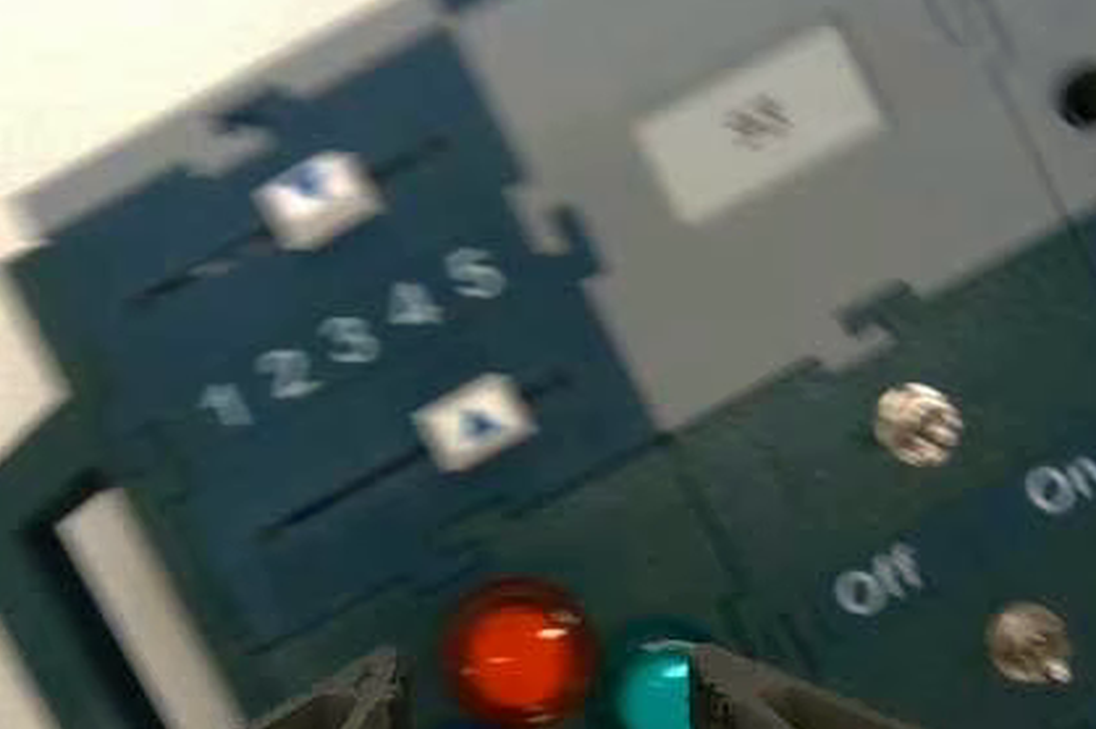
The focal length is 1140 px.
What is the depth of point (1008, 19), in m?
0.238
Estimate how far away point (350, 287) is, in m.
0.237
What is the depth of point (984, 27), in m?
0.238
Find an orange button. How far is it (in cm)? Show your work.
Position in the image: (523, 643)
Edge pixels: (490, 586), (552, 722)
Size in the image = √((552 − 490)² + (722 − 586)²) = 149 px
Physical size ≈ 3.1 cm
Depth = focal length × physical size ÷ size in the image = 1140 × 3.1 ÷ 149 = 23.7 cm
